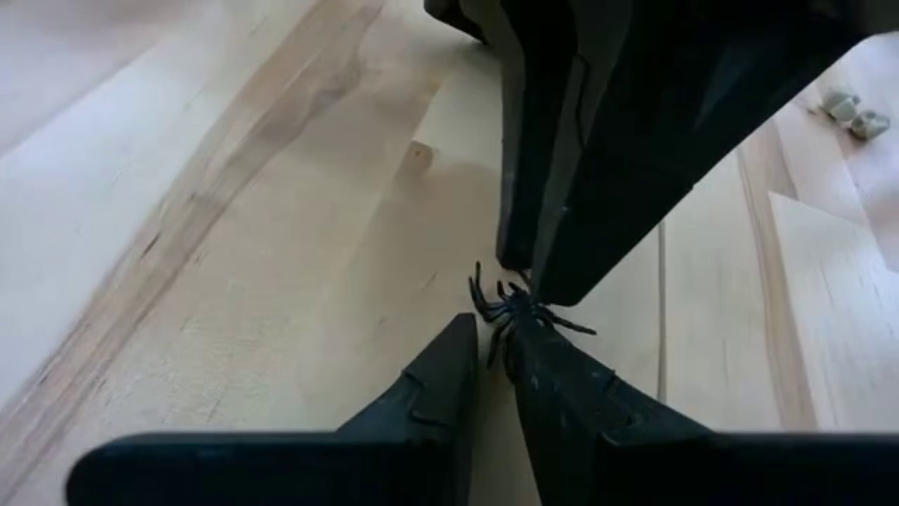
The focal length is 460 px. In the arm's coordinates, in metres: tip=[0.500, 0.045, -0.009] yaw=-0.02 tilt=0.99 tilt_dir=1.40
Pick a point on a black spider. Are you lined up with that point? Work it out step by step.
Black spider: at (516, 304)
Spot straight below the gripper: (491, 343)
Offset right in the picture ≈ 0.007 m
Offset up in the picture ≈ 0.011 m
Picture right, in the arm's axes = (cos(yaw), sin(yaw)) = (cos(-0.02), sin(-0.02)) = (1.000, -0.020)
Picture up, in the arm's axes = (-sin(yaw), cos(yaw)) = (0.020, 1.000)
Move = offset right × picture right + offset up × picture up = 0.007 × (1.000, -0.020) + 0.011 × (0.020, 1.000) = (0.007, 0.011) m
Goal = tip + move = (0.500, 0.045) + (0.007, 0.011) = (0.507, 0.056) m
Distance to move = √(0.007² + 0.011²) = 0.013 m
Lined up (within 0.02 m)? 0.013 < 0.02, so yes
